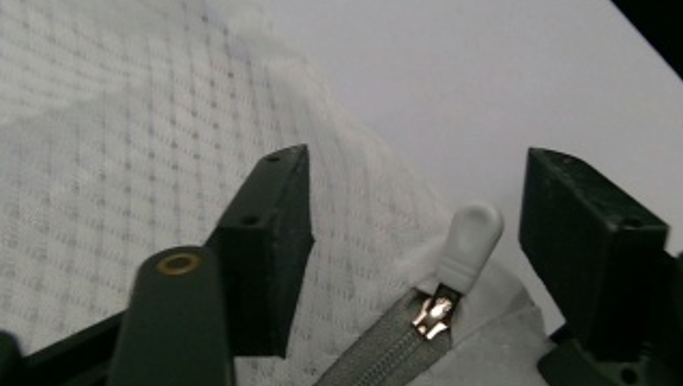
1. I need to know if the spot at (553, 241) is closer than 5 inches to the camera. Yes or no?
yes
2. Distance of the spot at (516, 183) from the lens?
8 inches
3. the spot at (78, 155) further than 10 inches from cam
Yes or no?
no
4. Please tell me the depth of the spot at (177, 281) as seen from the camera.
3 inches
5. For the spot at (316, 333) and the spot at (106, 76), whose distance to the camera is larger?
the spot at (106, 76)
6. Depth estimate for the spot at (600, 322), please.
3 inches
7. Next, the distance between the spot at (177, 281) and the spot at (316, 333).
2 inches
